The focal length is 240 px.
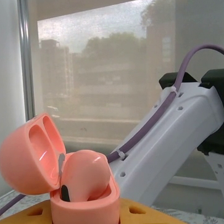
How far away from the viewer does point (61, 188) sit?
69 mm

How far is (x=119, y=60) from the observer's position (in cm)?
88.8

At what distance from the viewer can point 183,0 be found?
2.605 feet

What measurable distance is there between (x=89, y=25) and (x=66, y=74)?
203 mm

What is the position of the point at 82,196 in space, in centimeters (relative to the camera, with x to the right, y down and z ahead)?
(-0.8, 2.4, 6.8)

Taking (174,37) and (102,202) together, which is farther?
(174,37)

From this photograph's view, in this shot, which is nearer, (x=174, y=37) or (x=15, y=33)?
(x=174, y=37)

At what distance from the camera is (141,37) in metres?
0.851

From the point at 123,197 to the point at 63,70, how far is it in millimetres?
812

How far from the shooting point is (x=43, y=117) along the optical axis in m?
0.094

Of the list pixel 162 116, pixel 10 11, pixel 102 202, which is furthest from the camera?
pixel 10 11

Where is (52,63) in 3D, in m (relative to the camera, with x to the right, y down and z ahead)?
(-0.241, -0.198, 0.974)

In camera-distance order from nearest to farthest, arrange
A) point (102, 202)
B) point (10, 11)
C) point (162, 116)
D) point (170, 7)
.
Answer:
point (102, 202)
point (162, 116)
point (170, 7)
point (10, 11)

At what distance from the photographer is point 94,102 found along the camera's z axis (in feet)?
3.107

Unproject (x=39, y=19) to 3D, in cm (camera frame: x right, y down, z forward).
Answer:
(-29.3, -37.2, 96.1)

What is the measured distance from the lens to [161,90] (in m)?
0.853

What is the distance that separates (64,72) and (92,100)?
0.168 m

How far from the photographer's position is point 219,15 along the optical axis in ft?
2.528

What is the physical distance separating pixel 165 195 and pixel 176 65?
0.460 metres

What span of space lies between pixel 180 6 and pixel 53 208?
847 millimetres

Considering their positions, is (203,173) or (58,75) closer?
(203,173)

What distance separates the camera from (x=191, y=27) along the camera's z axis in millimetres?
798

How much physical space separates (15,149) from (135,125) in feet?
2.789
